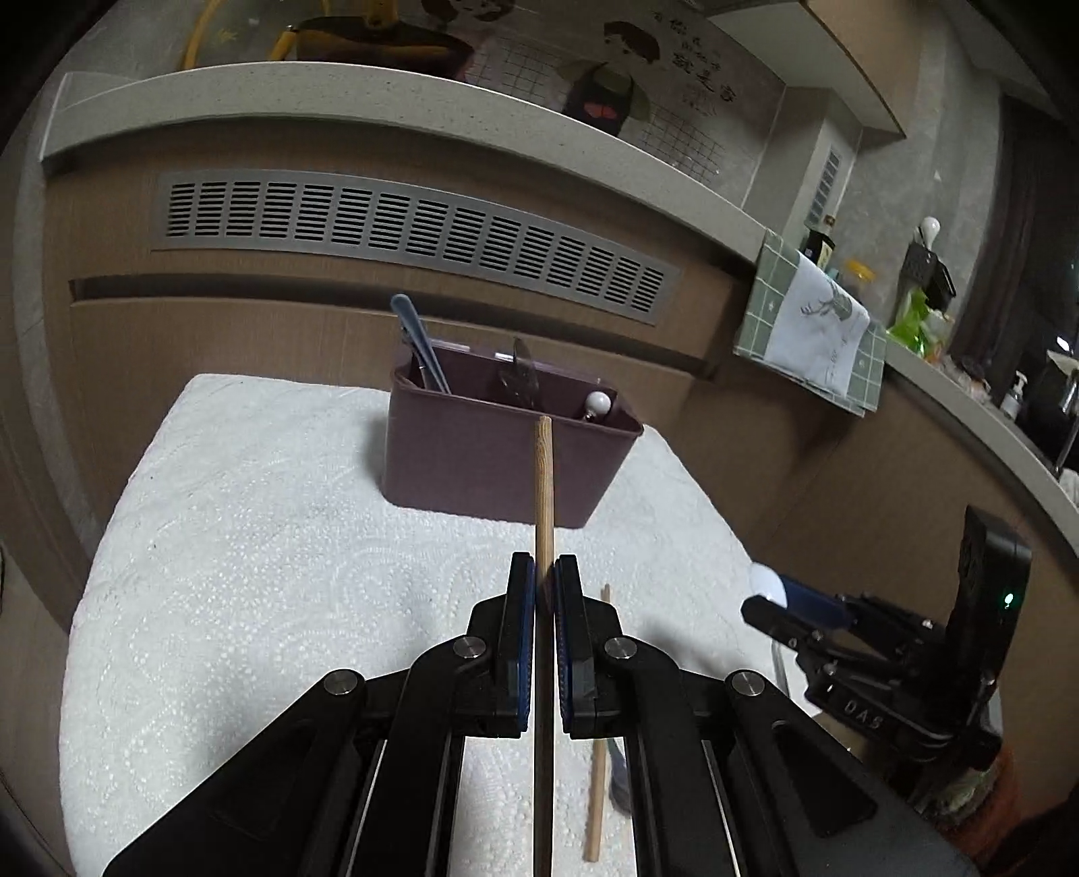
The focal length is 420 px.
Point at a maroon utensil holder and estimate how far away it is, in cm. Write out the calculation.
Location: (462, 452)
Edges: (388, 419), (626, 454)
Size in pixels = sqrt((626 - 388)^2 + (454 - 419)^2) = 241 px
True size ≈ 17.8 cm
Distance = focal length * true size / size in pixels = 420 * 17.8 / 241 = 31.0 cm
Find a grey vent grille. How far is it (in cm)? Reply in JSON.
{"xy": [294, 211], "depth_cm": 28.4}
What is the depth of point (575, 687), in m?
0.073
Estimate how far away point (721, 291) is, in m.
0.491
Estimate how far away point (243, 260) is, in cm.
29.0
